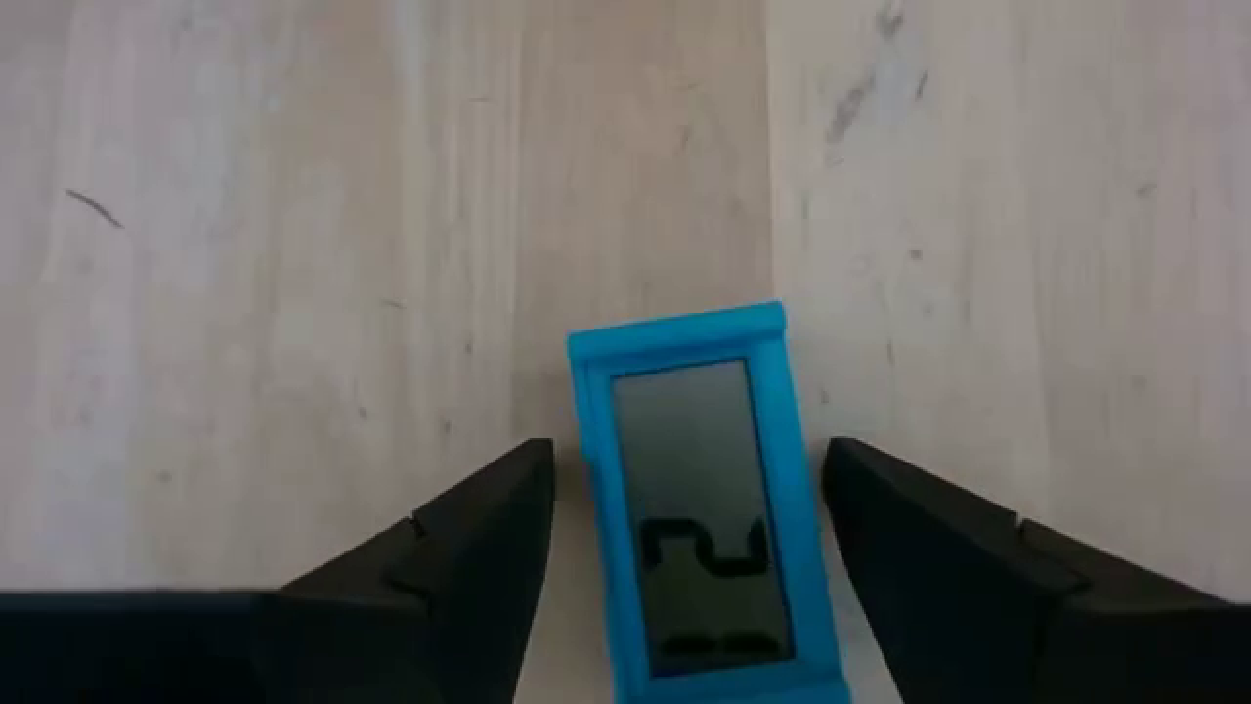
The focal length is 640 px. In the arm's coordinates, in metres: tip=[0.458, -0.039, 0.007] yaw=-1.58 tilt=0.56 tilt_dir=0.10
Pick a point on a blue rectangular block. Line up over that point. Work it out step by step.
Blue rectangular block: pixel (698, 497)
Going straight down, the gripper lands at: (689, 461)
Error right in the image ~ 0.001 m
Error up in the image ~ -0.005 m
Image right, in the arm's axes = (cos(yaw), sin(yaw)) = (cos(-1.58), sin(-1.58)) = (-0.009, -1.000)
Image up, in the arm's axes = (-sin(yaw), cos(yaw)) = (1.000, -0.009)
Move = error right * image right + error up * image up = 0.001 * (-0.009, -1.000) + (-0.005) * (1.000, -0.009) = (-0.005, -0.001) m
Target = tip + move = (0.458, -0.039) + (-0.005, -0.001) = (0.453, -0.040) m
Length of the move = sqrt((-0.005)**2 + (-0.001)**2) = 0.005 m
Lined up before moving (within 0.02 m)? 0.005 < 0.02, so yes
